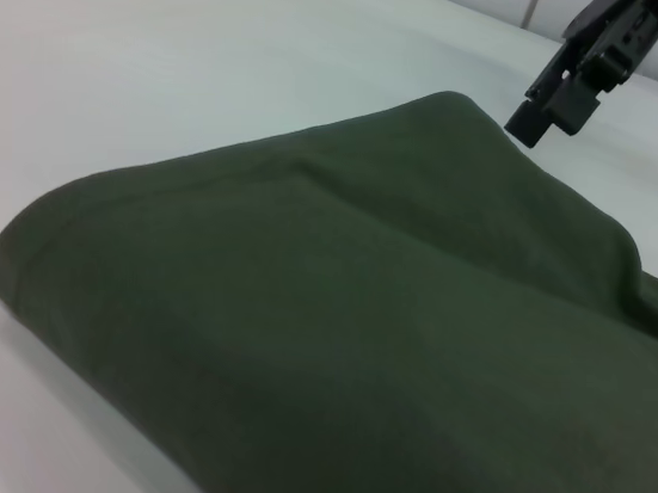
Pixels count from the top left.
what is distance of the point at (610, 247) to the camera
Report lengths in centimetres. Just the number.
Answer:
34.6
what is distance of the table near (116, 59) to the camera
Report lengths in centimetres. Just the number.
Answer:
45.7
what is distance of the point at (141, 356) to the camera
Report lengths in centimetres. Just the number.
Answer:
21.5
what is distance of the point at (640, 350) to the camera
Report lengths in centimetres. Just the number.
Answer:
30.3
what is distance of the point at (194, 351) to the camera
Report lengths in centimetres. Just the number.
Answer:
21.3
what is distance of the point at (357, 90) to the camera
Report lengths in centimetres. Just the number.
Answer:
51.6
